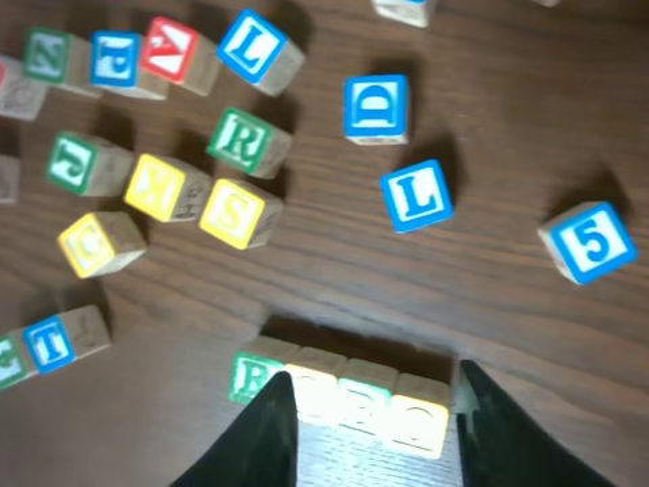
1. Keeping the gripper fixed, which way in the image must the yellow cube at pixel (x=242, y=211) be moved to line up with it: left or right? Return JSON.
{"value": "right"}
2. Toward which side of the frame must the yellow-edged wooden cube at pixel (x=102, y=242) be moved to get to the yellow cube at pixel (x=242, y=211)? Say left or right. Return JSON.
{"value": "right"}
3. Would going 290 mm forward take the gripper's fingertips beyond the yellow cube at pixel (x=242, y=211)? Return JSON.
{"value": true}
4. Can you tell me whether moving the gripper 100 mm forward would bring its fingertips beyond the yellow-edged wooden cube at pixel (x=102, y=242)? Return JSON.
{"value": false}
